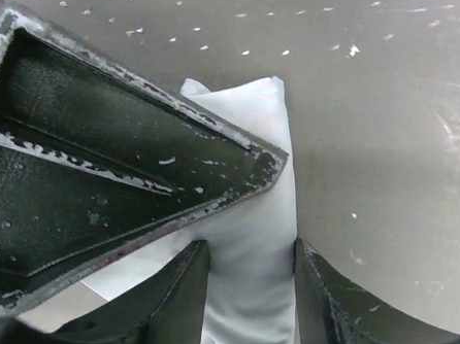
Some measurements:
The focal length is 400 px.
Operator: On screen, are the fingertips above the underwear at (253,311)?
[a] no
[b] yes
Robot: [b]
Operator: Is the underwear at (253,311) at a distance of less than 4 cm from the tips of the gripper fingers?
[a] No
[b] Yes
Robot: [b]
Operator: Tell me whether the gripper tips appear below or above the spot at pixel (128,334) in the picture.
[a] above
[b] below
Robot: [a]
